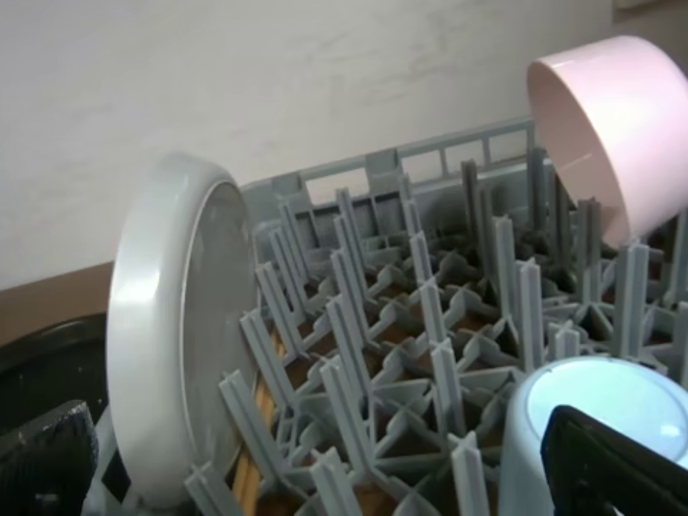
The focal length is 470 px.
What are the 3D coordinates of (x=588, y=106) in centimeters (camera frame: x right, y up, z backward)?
(11.7, 7.2, -22.9)

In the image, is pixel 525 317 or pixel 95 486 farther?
pixel 525 317

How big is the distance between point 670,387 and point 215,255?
0.703ft

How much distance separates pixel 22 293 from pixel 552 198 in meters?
0.691

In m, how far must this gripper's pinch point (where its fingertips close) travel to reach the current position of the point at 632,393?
0.115

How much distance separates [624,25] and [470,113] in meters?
0.182

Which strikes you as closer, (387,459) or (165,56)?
(387,459)

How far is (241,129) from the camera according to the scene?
57.7cm

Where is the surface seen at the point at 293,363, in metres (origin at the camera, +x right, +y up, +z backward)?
(-0.039, -0.080, -0.351)

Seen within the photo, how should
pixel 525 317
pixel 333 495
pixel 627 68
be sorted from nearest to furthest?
pixel 333 495
pixel 627 68
pixel 525 317

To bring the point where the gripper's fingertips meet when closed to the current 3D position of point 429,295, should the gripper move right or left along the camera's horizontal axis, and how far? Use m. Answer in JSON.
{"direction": "right", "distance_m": 0.057}

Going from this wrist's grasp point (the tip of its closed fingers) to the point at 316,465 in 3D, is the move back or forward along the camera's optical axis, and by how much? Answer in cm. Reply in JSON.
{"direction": "forward", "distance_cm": 8.3}

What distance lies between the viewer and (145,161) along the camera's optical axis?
0.589m

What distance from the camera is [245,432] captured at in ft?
0.810

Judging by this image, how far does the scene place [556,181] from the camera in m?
0.365

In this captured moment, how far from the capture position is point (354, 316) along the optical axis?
13.75 inches

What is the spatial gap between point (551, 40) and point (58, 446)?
60.6cm

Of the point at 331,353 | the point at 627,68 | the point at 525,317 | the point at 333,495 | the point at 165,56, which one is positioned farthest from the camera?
the point at 165,56

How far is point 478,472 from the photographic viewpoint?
17.4 cm

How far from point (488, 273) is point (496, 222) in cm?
8.8

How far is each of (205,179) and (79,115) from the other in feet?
1.414

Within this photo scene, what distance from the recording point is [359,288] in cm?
39.0

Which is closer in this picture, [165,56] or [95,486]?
[95,486]

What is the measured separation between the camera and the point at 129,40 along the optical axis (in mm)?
521

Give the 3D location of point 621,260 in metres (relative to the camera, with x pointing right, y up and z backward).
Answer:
(0.151, -0.001, -0.264)

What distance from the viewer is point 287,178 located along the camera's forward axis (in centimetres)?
45.9

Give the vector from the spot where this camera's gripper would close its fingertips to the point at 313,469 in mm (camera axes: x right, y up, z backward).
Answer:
(-5, -47, -84)
